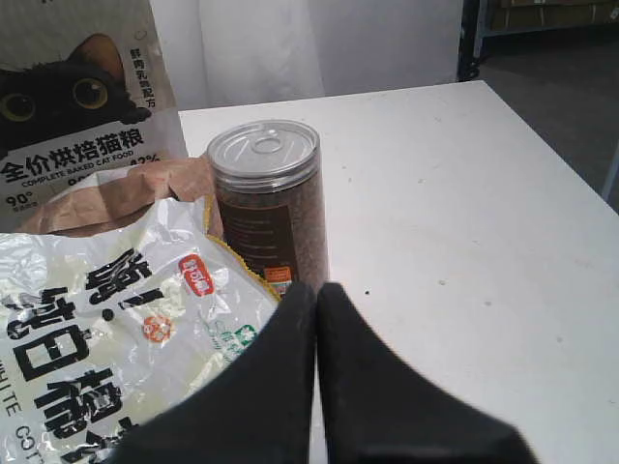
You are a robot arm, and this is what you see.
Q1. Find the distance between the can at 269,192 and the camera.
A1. About 27.1 centimeters.

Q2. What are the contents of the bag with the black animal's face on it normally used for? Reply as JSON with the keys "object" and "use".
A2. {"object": "bag with a black animal's face", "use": "feeding cats"}

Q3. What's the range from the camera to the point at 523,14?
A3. About 277.7 centimeters.

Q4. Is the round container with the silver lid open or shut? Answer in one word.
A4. Shut

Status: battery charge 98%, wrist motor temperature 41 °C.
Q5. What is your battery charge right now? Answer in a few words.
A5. 98%

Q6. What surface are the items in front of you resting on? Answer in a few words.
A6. A flat white surface

